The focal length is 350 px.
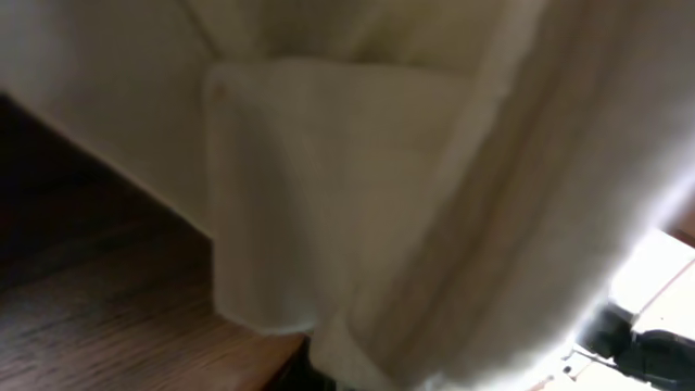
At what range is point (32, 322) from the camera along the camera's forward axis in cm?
5.1

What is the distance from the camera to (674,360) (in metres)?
0.431

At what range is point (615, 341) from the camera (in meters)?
0.475

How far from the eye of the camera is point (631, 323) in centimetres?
48.2

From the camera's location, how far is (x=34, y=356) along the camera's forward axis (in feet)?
0.178

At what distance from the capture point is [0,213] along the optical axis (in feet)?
0.136

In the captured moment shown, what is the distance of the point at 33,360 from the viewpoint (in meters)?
0.055

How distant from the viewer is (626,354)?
1.522ft

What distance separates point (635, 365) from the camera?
1.484 ft

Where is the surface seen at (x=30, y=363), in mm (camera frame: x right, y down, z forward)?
(-50, 26, 55)
